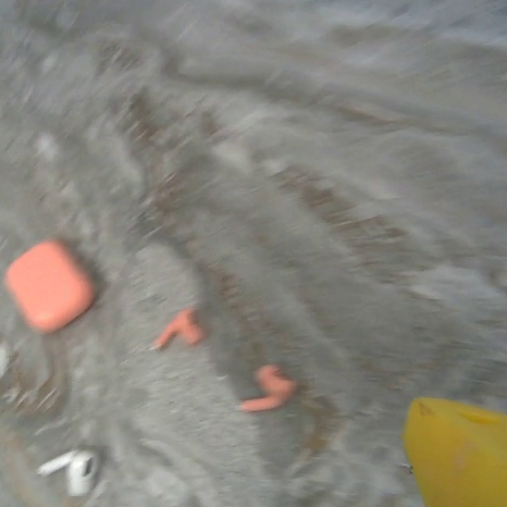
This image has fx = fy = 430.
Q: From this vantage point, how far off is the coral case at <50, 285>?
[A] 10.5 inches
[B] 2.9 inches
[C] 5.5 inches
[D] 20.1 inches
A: A
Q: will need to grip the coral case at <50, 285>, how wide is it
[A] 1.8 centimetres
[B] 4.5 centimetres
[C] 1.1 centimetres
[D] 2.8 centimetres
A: B
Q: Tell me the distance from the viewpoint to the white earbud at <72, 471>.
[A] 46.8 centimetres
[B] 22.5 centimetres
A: B
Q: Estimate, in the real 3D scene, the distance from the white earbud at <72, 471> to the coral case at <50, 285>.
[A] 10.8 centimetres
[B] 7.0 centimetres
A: A
